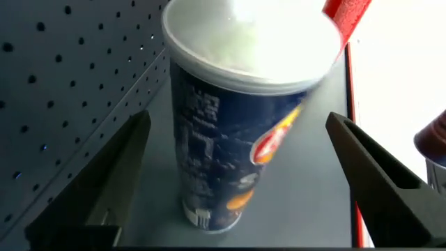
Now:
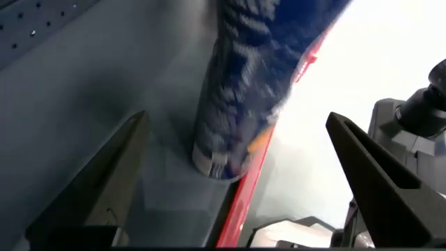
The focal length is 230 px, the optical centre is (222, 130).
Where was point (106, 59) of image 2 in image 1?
[174, 182]
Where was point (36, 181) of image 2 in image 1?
out of view
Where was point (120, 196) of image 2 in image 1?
on the gripper
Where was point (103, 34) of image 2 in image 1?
[162, 146]
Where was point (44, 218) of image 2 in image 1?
on the gripper
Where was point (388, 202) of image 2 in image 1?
on the gripper
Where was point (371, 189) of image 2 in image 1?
on the gripper
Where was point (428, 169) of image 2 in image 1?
out of view
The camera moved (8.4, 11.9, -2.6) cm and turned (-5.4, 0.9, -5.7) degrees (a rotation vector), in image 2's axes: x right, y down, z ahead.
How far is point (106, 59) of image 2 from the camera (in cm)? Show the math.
In image 1: (174, 182)
Lens distortion: small
Without the rotation = (174, 182) rotated by (5.4, -0.9, 5.7) degrees = (167, 155)
Shift in y = 155 - 59 = 96 px
Pixels from centre = 155 - 130 = 25 px
Depth = (focal length × move down - pixels from centre × move ahead) / shift = (230 × 11.9 - 25 × (-2.6)) / 96 = (2737 - (-65)) / 96 = 2802 / 96 = 29.2 cm
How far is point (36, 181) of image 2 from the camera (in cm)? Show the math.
In image 1: out of view, so can't triangulate
Depth ≈ 20.5 cm
